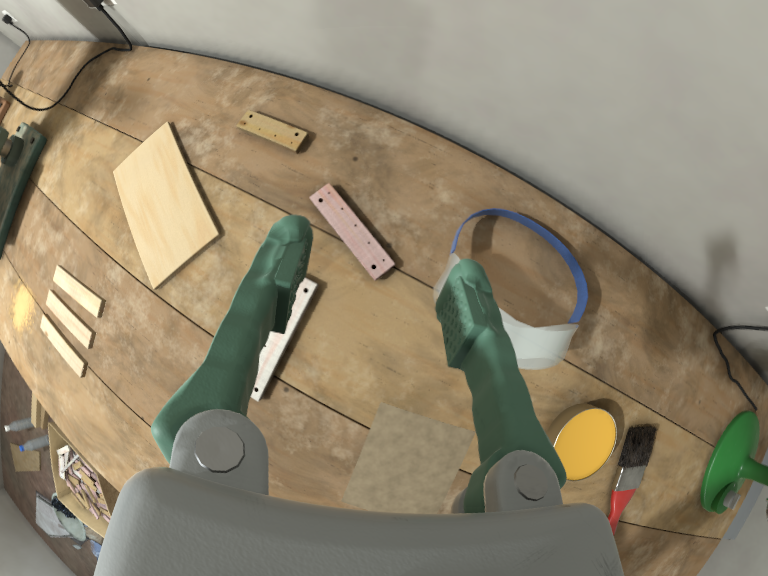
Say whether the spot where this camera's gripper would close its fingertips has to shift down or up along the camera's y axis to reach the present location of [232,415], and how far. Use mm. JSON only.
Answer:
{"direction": "down", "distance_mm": 32}

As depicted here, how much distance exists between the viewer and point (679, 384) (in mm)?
343

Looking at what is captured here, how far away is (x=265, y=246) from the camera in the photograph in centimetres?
10.9

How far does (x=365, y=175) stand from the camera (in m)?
0.370

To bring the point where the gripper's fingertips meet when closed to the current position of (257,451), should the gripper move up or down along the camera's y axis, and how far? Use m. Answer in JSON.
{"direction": "down", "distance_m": 0.037}

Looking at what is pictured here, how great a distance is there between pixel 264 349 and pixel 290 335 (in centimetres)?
3.5

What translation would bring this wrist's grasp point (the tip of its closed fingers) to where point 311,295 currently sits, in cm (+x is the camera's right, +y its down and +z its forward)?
(-7.5, 1.5, 21.4)

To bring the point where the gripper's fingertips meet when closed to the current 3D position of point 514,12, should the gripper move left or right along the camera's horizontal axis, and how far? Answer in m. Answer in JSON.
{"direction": "right", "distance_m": 0.096}

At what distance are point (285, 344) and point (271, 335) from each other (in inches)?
0.74

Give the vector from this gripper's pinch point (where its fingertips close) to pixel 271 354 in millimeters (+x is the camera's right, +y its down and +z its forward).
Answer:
(-120, 80, 210)

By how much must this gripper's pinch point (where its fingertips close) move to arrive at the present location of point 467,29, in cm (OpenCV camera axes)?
(7.0, -20.2, 7.2)

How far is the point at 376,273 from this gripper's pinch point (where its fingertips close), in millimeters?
215

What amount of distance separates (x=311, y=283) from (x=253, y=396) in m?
0.145

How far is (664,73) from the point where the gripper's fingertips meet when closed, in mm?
240

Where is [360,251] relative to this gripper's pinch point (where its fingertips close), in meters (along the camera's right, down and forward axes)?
(-0.023, -0.031, 0.217)

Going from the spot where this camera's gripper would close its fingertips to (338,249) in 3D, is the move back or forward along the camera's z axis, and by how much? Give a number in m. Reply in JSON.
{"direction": "forward", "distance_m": 0.228}

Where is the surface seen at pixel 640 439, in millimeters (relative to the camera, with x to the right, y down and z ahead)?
(350, 207, 327)

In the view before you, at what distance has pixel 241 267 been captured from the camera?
1.194 feet

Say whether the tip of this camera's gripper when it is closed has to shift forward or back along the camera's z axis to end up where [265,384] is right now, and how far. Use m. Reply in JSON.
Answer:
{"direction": "forward", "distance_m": 0.207}

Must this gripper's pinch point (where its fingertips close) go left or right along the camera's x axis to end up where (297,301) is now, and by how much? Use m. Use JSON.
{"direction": "left", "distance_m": 0.090}
